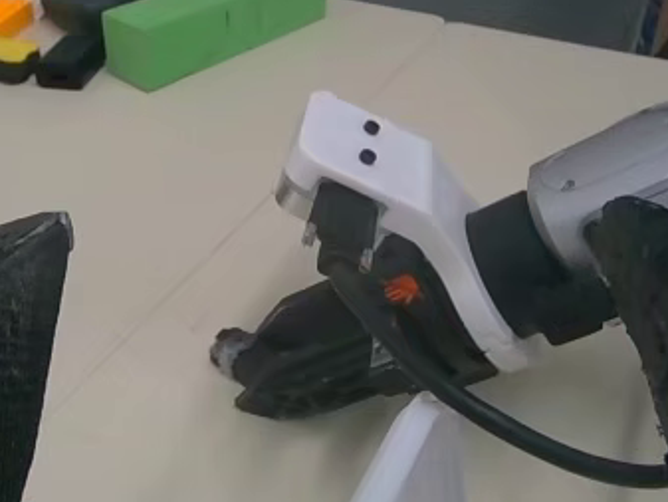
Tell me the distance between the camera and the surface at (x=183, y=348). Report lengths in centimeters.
roughly 34.0 cm
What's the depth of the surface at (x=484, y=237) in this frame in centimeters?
roughly 25.7 cm
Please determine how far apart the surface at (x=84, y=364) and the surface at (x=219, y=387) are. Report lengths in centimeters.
roughly 6.1 cm
